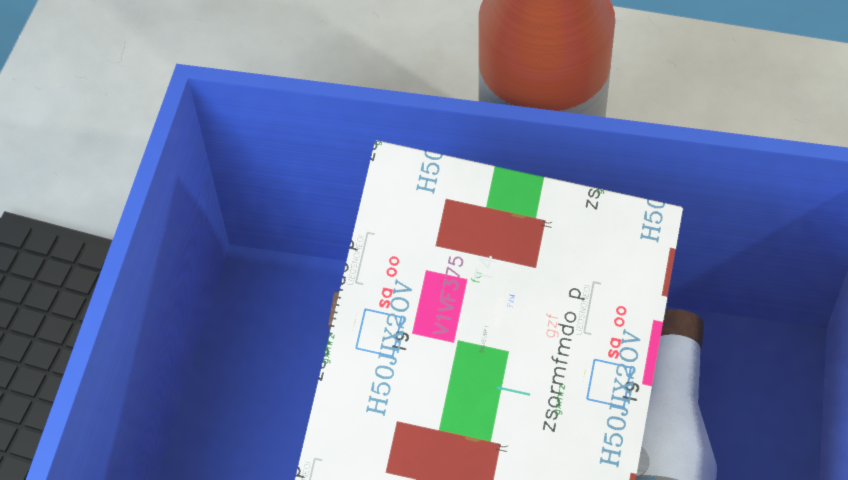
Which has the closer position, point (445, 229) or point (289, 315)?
point (445, 229)

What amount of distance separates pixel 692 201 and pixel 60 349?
1.289ft

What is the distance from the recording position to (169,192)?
0.848m

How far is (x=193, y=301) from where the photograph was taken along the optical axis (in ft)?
3.039

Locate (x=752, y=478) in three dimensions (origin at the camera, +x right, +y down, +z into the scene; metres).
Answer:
(0.191, 0.139, 0.888)

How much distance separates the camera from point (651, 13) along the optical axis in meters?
1.095

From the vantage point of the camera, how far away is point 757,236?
0.876 meters

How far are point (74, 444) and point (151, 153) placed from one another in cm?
16.6

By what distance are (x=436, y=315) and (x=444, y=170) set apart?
0.074 m

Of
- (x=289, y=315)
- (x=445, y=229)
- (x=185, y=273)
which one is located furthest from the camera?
(x=289, y=315)

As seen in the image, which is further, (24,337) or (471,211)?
(24,337)

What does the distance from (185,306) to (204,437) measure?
79 mm

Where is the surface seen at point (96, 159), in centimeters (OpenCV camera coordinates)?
(-22.2, -5.5, 103.8)

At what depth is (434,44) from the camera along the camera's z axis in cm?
108.6

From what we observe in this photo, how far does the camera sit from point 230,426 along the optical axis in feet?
3.011

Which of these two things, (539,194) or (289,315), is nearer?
(539,194)

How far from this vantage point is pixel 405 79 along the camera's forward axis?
106.8 centimetres

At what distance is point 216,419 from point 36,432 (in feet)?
0.348

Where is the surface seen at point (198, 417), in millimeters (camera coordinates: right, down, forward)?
(-136, 107, 922)

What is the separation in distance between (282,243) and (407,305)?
257 mm

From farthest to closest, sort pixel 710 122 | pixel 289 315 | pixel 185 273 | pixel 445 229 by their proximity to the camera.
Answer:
pixel 710 122 → pixel 289 315 → pixel 185 273 → pixel 445 229

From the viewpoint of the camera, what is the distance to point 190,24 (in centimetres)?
110.4

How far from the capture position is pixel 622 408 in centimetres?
72.8
